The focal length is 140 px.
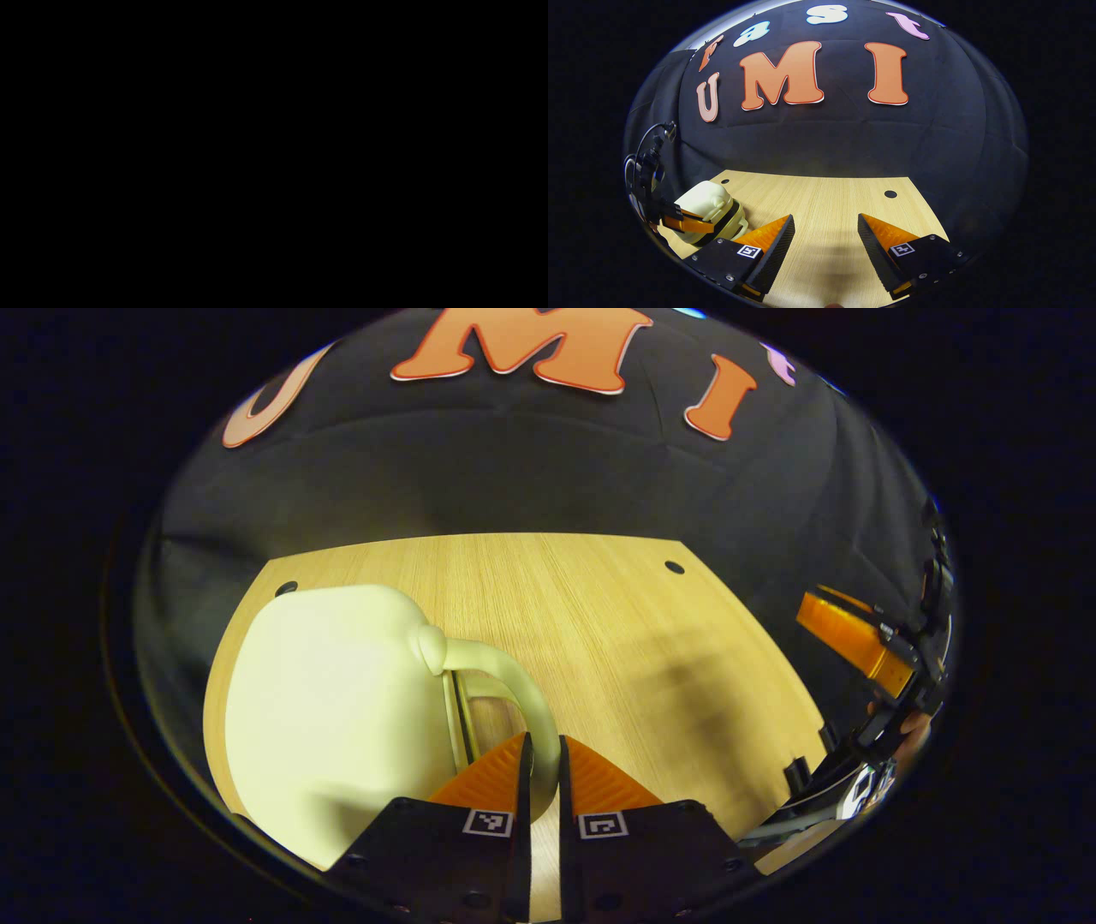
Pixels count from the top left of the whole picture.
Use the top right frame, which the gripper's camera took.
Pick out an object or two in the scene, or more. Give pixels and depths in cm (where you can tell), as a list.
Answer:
- wooden table (826, 201): 48.1 cm
- suitcase (708, 211)

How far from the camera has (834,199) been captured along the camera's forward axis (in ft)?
1.607

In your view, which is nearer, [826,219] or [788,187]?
[826,219]

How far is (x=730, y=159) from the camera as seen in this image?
0.641m

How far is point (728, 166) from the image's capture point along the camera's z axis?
0.672 meters

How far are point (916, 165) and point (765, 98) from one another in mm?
700

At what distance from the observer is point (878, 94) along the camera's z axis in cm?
38.8

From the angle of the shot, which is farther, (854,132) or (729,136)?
(729,136)

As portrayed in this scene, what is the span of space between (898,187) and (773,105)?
0.627 metres

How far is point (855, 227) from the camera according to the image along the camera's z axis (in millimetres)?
357

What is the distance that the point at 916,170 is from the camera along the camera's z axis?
51.8 cm

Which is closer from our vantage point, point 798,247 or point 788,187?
point 798,247

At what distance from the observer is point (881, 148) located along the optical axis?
1.630 ft

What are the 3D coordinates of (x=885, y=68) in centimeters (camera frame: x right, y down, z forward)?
(20.6, -34.1, 33.1)

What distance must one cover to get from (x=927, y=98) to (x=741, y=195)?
0.879m

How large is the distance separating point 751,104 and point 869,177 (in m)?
0.624

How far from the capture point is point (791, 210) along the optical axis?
44.3 centimetres

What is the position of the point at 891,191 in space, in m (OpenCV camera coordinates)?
(0.274, 0.155, 0.490)
